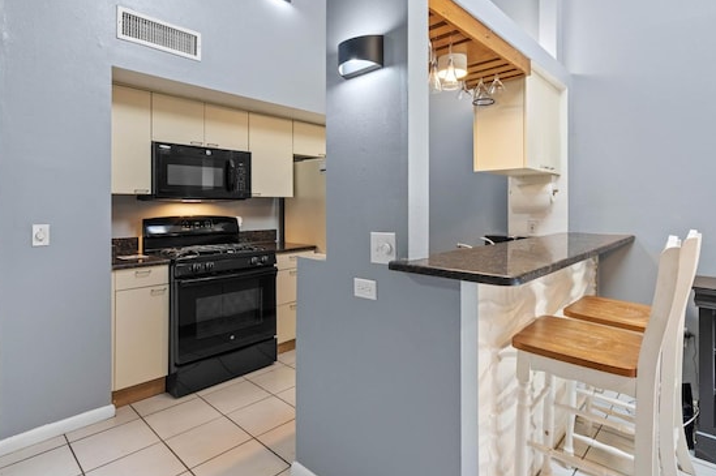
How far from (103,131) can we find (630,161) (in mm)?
3494

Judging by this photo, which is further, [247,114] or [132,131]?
[247,114]

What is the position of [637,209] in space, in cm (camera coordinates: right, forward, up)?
(196, 266, 20)

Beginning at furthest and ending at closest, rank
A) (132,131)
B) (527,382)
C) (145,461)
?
(132,131)
(145,461)
(527,382)

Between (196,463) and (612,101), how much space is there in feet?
11.4

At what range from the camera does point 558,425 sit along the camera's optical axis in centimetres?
212

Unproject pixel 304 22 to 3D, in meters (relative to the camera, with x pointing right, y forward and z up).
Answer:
(-0.47, 3.48, 1.93)

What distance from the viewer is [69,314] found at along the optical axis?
2.41 m

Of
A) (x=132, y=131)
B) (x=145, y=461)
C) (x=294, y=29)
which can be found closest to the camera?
(x=145, y=461)

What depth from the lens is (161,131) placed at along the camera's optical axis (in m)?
3.00

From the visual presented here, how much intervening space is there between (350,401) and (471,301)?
2.36 feet

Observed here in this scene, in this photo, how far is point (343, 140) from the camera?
5.44 ft

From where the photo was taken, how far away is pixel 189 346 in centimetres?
289

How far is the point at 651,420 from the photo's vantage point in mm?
1271

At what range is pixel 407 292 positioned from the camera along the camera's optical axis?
4.70 ft

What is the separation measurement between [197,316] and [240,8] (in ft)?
7.75

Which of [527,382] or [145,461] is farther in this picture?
[145,461]

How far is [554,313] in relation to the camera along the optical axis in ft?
7.09

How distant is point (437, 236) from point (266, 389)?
7.25 feet

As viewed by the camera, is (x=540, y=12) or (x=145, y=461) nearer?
(x=145, y=461)

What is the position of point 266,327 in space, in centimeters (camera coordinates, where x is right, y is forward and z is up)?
(-75, 336, -74)

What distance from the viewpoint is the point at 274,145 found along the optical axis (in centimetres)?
369

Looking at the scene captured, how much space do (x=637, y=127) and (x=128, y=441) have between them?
375 centimetres
